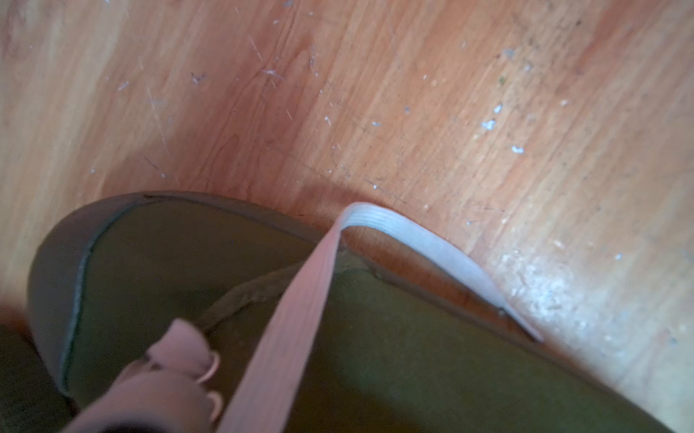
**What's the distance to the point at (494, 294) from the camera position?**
Approx. 9.9 centimetres.

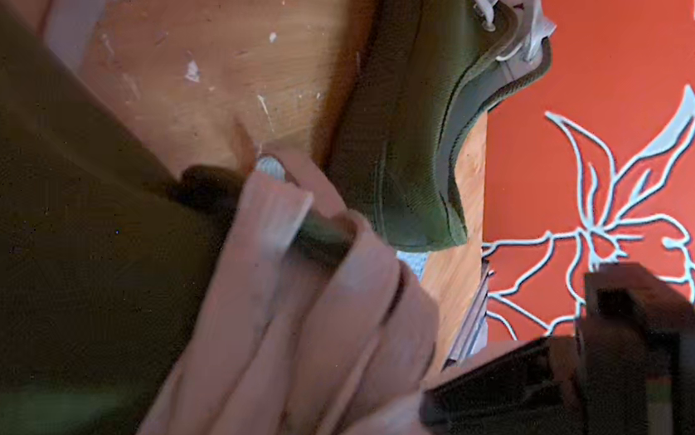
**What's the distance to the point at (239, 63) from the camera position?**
Approx. 21.3 centimetres.

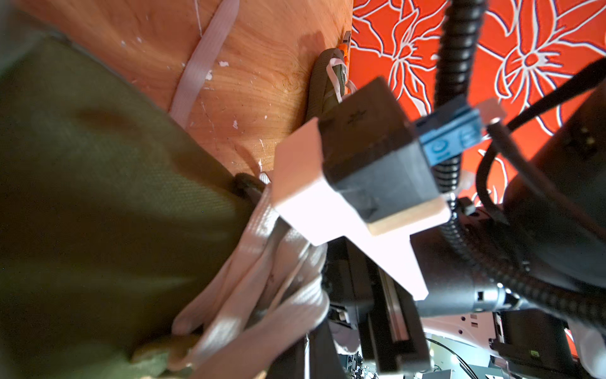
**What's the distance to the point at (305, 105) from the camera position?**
Approx. 32.7 centimetres.

